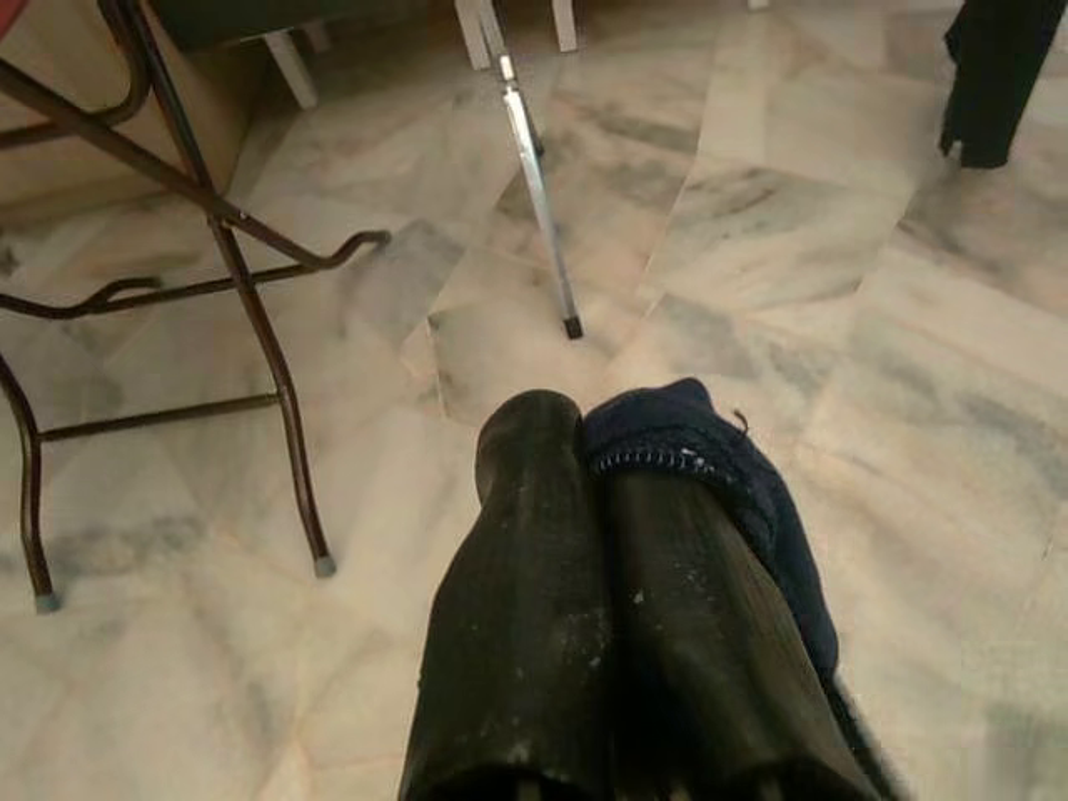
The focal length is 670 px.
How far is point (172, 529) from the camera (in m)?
0.925
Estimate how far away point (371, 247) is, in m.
1.173
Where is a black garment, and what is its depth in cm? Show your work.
Pixel: (998, 40)
Edge pixels: (955, 61), (1030, 89)
Apparent size = √((1030 − 955)² + (89 − 61)²) = 80 px
Real size ≈ 9.5 cm
Depth = focal length × real size ÷ apparent size = 670 × 9.5 ÷ 80 = 79.6 cm
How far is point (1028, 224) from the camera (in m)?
0.937
